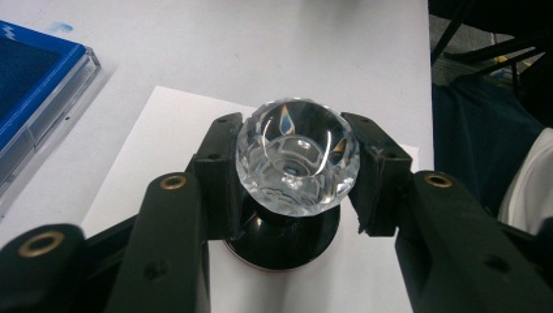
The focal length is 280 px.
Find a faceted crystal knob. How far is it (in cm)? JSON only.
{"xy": [296, 146], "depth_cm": 8.6}
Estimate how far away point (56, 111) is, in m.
0.136
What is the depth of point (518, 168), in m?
0.239
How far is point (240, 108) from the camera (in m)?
0.156
